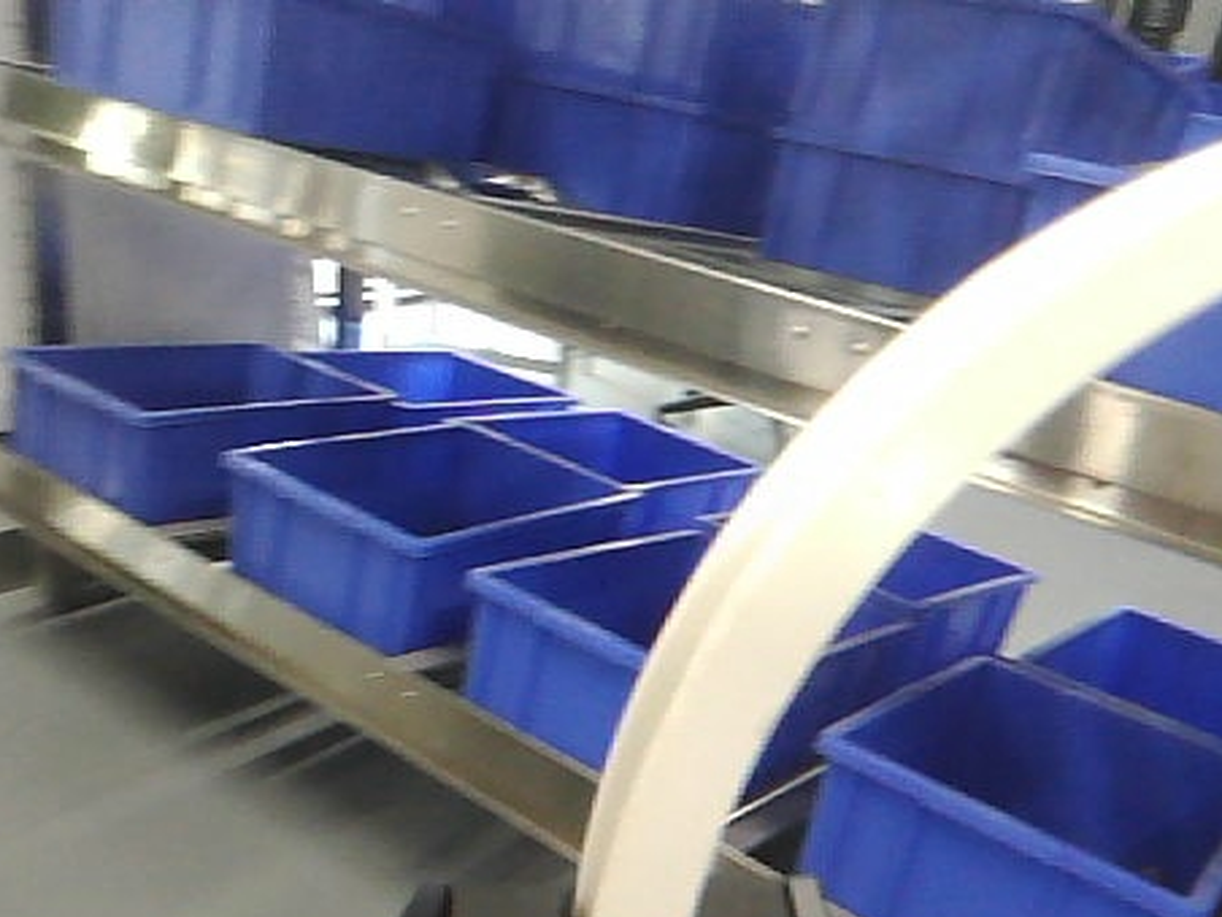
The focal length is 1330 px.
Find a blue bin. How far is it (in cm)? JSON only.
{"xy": [360, 528], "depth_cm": 163.7}
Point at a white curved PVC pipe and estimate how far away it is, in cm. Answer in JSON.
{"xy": [1147, 255], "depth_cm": 8.3}
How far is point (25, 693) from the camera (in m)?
2.158
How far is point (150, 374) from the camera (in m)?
2.261
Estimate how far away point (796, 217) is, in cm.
141.8
